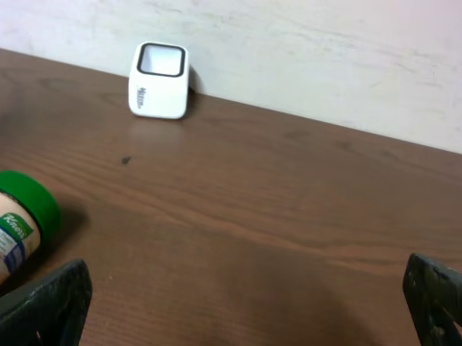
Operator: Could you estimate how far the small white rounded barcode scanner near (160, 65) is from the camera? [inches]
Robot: Approximately 19.5 in
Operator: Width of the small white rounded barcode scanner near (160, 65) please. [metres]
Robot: Approximately 0.086 m
